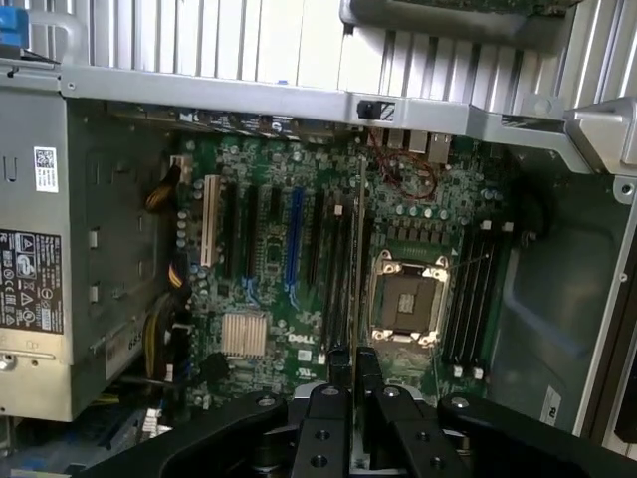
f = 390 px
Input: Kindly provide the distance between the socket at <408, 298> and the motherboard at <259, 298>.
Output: Approximately 0.147 metres.
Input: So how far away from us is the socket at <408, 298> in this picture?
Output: Somewhere near 0.384 metres.
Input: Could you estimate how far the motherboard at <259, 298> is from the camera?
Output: About 0.391 metres.
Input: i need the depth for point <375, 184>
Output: It's roughly 0.366 metres from the lens.
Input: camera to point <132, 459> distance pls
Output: Roughly 0.076 metres.
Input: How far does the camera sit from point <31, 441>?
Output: It's 0.311 metres away.
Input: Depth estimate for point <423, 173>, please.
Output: 0.360 metres, roughly.
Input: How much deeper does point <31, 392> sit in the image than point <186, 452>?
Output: By about 0.174 metres.
